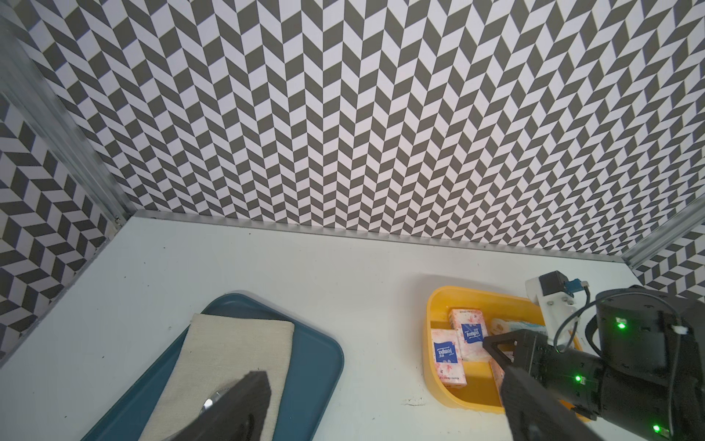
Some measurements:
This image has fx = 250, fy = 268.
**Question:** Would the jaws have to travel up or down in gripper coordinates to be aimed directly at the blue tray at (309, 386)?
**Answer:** down

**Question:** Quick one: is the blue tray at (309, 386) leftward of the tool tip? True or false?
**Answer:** true

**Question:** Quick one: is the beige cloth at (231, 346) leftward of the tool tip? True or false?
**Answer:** true

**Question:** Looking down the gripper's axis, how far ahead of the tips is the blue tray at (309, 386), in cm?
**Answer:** 15.1

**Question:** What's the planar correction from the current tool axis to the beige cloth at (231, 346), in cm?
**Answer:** left 19.2 / down 20.2

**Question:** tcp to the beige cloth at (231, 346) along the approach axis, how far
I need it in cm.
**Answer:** 17.5

